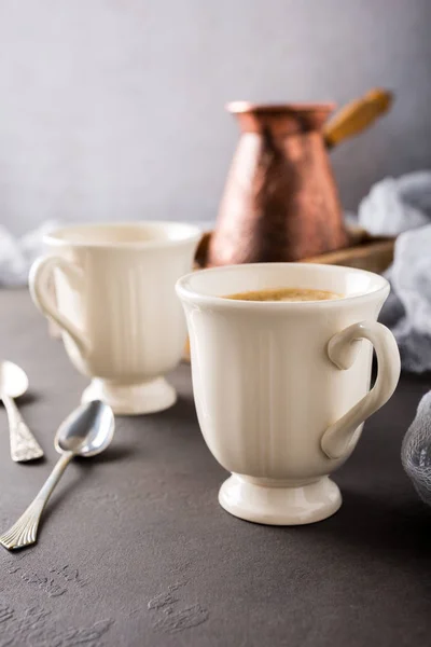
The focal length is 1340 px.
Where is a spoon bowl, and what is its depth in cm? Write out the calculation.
Position in the image: (86, 430)
Opposite edges: (57, 451), (111, 411)
Apparent size = sqrt((111 - 57)**2 + (451 - 411)**2) = 67 px
Real size ~ 3.1 cm
Distance from the camera = focal length * real size / apparent size = 1340 * 3.1 / 67 = 62.0 cm
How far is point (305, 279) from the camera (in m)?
0.588
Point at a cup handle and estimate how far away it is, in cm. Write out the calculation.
Position in the image: (379, 389)
Opposite edges: (339, 457), (376, 321)
Apparent size = sqrt((376 - 339)**2 + (457 - 321)**2) = 141 px
Real size ~ 5.5 cm
Distance from the camera = focal length * real size / apparent size = 1340 * 5.5 / 141 = 52.3 cm
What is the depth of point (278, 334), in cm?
52.7
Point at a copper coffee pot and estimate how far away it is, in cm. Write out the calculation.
Position in the image: (287, 182)
Opposite edges: (239, 262), (375, 90)
Apparent size = sqrt((375 - 239)**2 + (262 - 90)**2) = 219 px
Real size ~ 12.7 cm
Distance from the camera = focal length * real size / apparent size = 1340 * 12.7 / 219 = 77.7 cm
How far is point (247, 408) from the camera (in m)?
0.540
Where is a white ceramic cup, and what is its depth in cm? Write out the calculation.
Position in the image: (284, 382)
Opposite edges: (280, 524), (291, 263)
Apparent size = sqrt((291 - 280)**2 + (524 - 263)**2) = 261 px
Real size ~ 10.5 cm
Distance from the camera = focal length * real size / apparent size = 1340 * 10.5 / 261 = 53.9 cm
